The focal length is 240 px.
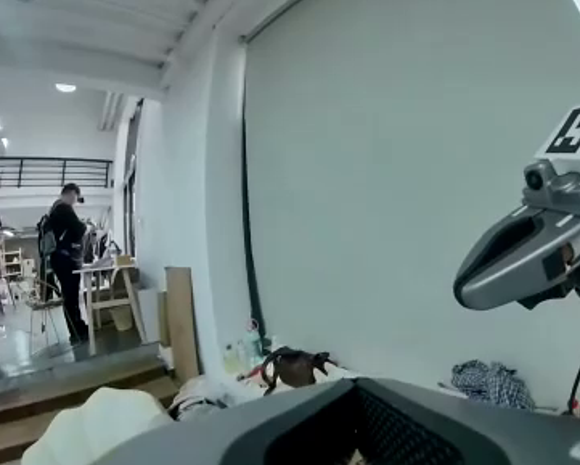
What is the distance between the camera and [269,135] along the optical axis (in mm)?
1383

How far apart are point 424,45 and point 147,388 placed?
8.642 ft

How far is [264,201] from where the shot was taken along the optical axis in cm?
141.2

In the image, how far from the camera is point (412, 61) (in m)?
0.755

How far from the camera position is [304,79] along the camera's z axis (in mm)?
1178

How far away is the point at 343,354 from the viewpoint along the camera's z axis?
3.255 ft

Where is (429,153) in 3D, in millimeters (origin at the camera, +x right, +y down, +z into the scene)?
(457, -281, 718)

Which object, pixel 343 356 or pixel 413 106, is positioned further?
pixel 343 356

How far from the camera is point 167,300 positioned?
204.0cm

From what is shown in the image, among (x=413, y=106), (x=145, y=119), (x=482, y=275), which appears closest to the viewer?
(x=482, y=275)

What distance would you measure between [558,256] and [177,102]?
2458 millimetres

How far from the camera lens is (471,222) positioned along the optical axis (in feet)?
2.012

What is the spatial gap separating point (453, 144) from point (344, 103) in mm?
519

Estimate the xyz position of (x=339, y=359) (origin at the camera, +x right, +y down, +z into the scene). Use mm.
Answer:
(212, 585, 1004)

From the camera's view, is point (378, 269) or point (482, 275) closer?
point (482, 275)

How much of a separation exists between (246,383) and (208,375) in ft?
1.477

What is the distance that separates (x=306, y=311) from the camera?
1.171m

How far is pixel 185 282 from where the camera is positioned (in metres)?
1.707

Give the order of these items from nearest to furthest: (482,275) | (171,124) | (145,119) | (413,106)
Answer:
1. (482,275)
2. (413,106)
3. (171,124)
4. (145,119)

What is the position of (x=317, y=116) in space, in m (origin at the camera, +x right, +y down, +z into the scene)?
(0.112, -0.551, 1.111)

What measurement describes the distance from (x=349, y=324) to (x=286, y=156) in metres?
0.884

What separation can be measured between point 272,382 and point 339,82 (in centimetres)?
147.4

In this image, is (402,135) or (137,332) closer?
(402,135)
